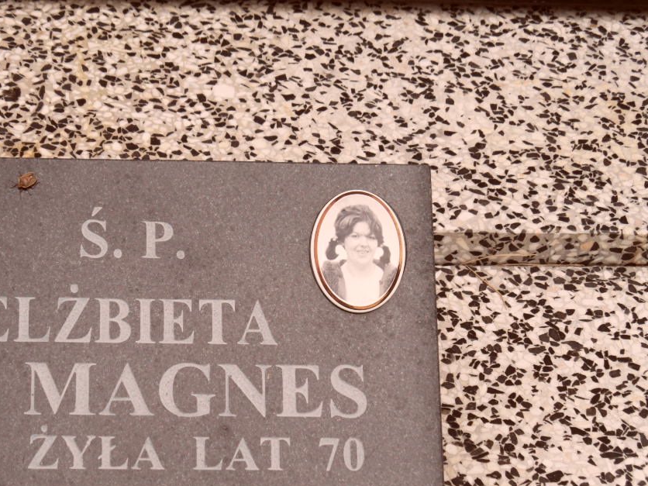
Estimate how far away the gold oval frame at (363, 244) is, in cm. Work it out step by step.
Edges: (357, 190), (357, 312)
True size ≈ 11.3 cm
Size in the image = 312 - 190 = 122 px
Focal length ≈ 1830 px
Depth = focal length · true size / size in the image = 1830 · 11.3 / 122 = 169.5 cm
